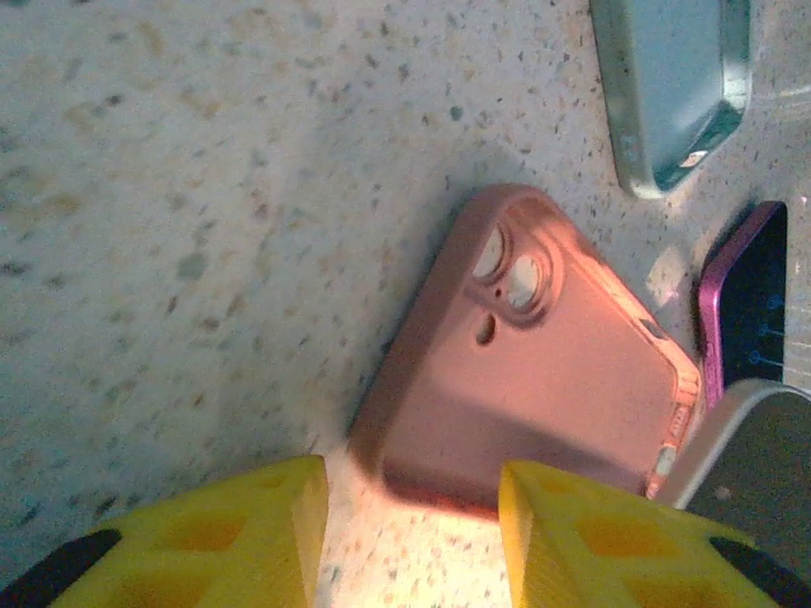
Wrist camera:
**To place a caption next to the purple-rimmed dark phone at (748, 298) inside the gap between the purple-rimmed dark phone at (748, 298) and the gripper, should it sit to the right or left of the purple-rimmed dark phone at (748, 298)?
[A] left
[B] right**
A

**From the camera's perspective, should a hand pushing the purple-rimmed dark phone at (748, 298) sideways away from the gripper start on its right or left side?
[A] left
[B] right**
A

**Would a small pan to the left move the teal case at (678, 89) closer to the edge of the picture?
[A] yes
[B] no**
A

